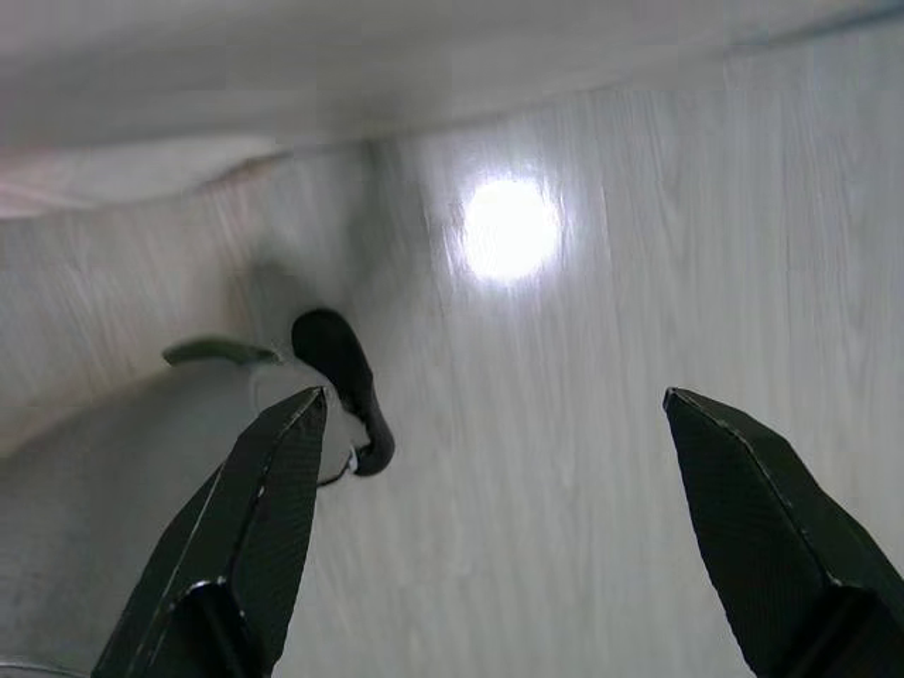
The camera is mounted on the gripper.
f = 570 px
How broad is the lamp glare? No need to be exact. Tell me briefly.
The true width of the lamp glare is 10 cm.

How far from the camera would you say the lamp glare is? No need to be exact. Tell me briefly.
In this image, the depth of the lamp glare is roughly 59 cm.

